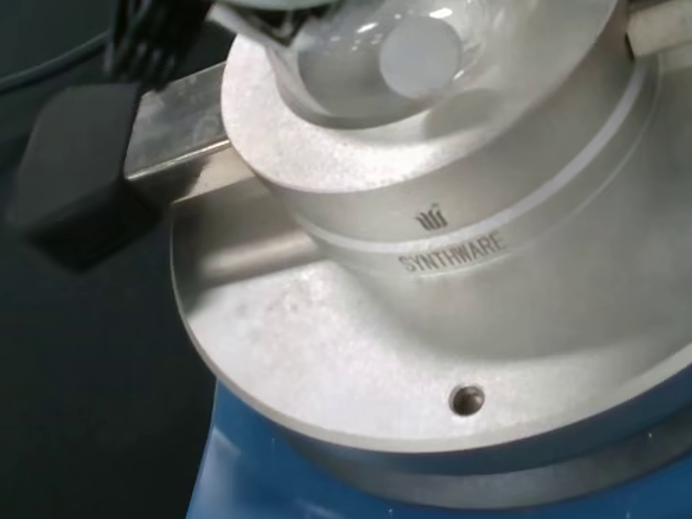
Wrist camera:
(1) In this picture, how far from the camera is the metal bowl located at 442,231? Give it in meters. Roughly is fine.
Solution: 0.14
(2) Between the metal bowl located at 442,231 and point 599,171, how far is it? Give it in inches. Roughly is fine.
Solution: 1
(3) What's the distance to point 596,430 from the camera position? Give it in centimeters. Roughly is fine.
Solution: 13
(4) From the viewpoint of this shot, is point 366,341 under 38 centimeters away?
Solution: Yes.
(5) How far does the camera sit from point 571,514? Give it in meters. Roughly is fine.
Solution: 0.15
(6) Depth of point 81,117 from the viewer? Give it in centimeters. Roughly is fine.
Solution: 19
